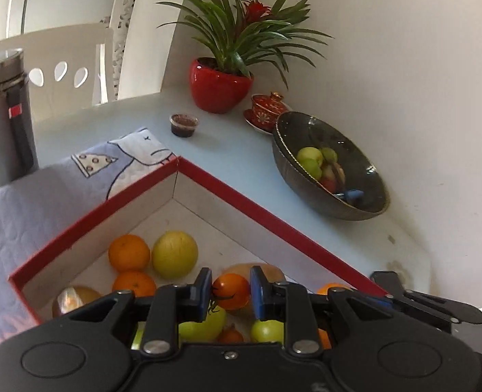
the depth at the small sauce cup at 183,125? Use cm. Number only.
46.1
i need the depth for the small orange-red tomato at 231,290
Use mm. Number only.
125
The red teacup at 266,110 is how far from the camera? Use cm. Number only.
54.3
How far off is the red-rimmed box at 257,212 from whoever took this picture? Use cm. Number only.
26.5
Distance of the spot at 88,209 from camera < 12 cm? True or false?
false
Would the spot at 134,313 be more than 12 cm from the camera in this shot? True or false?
false
